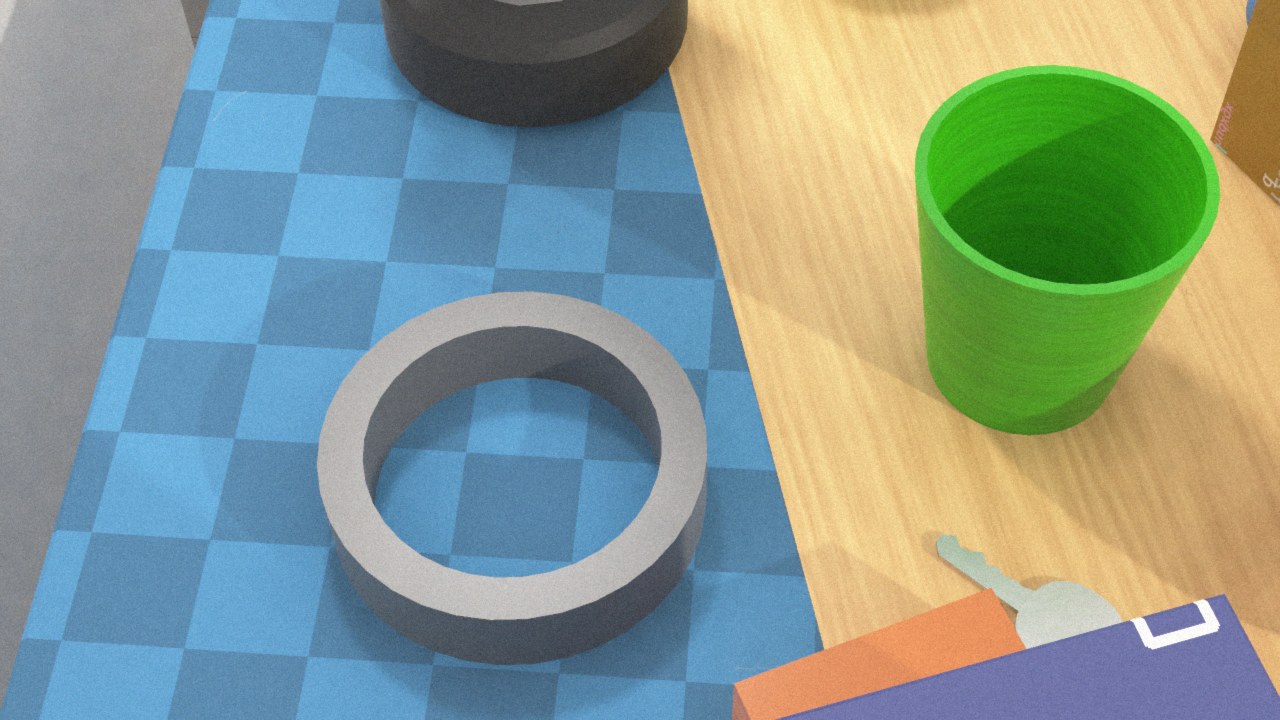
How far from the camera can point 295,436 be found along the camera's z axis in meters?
0.52

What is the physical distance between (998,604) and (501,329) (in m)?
0.15

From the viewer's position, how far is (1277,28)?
52.9cm

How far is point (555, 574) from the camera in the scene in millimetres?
470

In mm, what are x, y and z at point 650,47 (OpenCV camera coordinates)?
(3, -93, 577)

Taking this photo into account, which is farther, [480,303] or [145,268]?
[145,268]

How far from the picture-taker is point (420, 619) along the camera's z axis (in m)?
0.47

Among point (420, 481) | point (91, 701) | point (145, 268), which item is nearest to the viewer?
point (91, 701)

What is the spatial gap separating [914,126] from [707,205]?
7.0 cm

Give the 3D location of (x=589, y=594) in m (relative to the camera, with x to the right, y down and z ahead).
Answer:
(-0.012, 0.057, 0.466)

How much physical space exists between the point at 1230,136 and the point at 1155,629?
0.34 m

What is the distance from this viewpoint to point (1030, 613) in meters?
0.48

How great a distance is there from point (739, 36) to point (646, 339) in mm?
140

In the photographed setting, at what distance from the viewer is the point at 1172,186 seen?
19.24 inches

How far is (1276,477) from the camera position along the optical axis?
510 mm

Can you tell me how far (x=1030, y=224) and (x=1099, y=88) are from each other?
0.05 metres

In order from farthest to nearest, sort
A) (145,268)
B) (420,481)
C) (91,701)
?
(145,268) > (420,481) > (91,701)

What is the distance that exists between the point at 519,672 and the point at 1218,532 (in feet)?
0.60

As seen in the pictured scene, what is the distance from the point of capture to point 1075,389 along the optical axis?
497 millimetres

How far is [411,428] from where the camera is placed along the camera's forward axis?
52.4 centimetres

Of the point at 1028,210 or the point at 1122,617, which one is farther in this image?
the point at 1028,210

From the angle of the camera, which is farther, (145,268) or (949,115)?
(145,268)

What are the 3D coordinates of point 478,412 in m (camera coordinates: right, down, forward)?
(-0.044, 0.014, 0.526)
